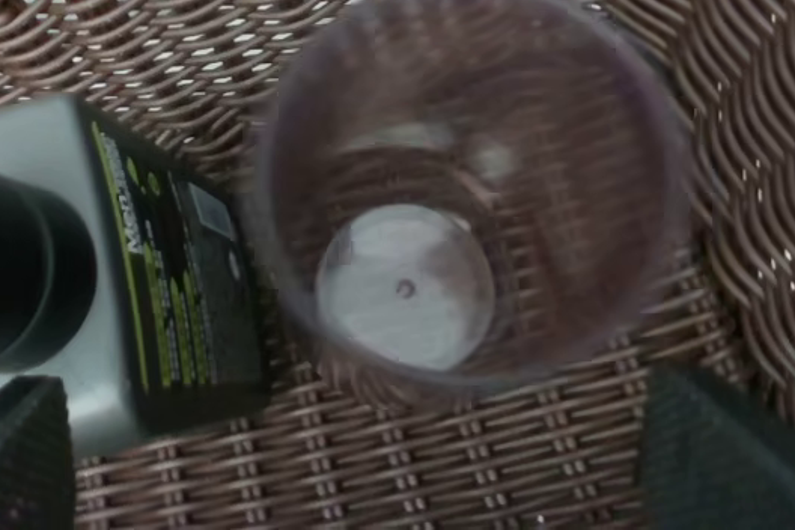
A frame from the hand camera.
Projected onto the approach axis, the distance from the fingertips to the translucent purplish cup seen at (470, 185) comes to 12.9 centimetres.
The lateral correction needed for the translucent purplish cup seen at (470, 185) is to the right.
